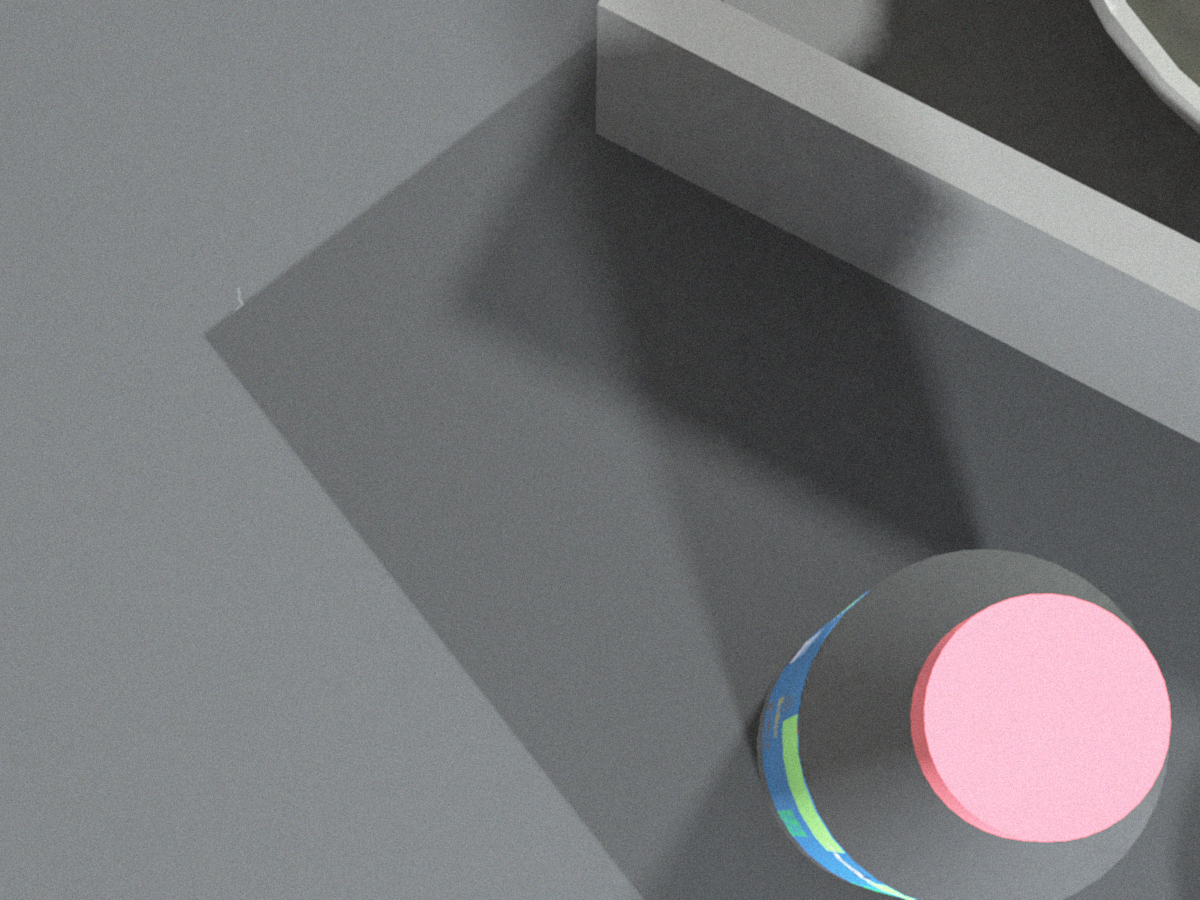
1. Looking at this photo, what's the depth of the bottle at (968, 733) in cm? Tell me briefly.
30.4 centimetres, roughly.
2. State how much farther from the camera point (1036, 523) is than point (823, 832). Use cm. Tell me briefly.
Roughly 8.7 centimetres farther from the camera.
3. What distance separates the bottle at (968, 733) from point (979, 865) in cm? Tell me briefly.
That's roughly 3.4 centimetres.
4. What's the depth of point (819, 845) in this frame in cm? Tell me briefly.
39.5 centimetres from the camera.
5. From the viewpoint of this shot, is point (1008, 639) under 61 centimetres away? Reply YES or NO.
YES
